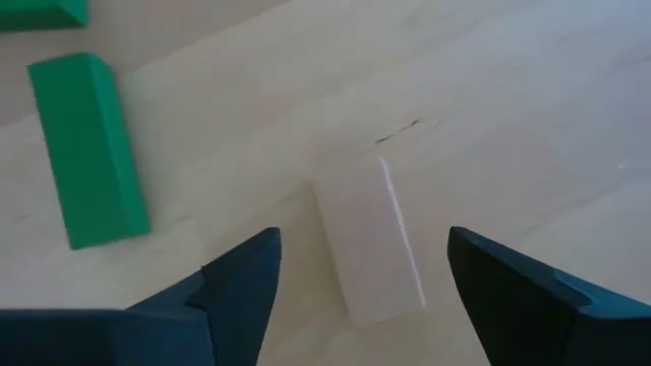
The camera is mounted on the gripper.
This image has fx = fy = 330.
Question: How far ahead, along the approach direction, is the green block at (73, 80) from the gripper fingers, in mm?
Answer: 38

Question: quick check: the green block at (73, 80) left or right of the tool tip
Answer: left

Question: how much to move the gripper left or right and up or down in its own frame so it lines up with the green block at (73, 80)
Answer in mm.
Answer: 111 to the left / 51 up

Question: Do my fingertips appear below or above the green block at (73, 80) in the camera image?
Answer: below

